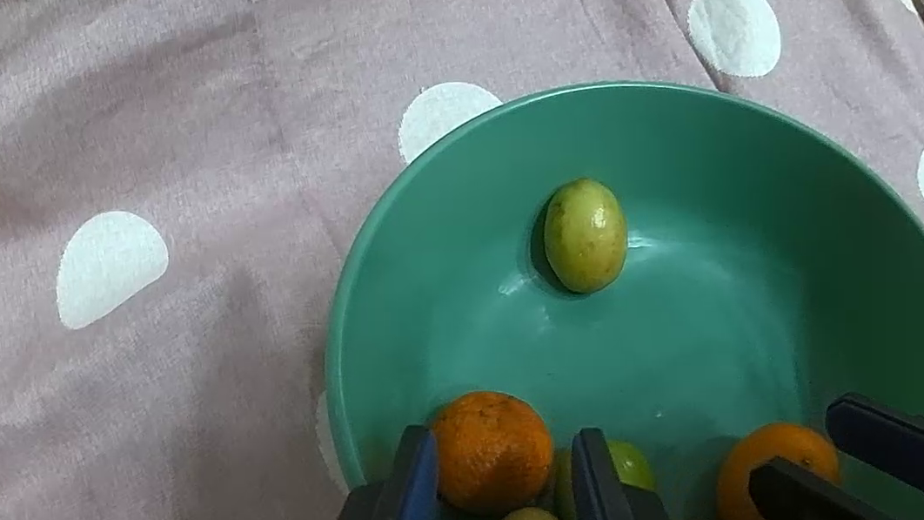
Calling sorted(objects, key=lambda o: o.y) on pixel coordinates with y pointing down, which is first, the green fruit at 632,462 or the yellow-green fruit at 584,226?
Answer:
the yellow-green fruit
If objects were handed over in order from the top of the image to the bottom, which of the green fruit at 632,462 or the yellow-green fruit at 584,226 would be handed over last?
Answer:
the green fruit
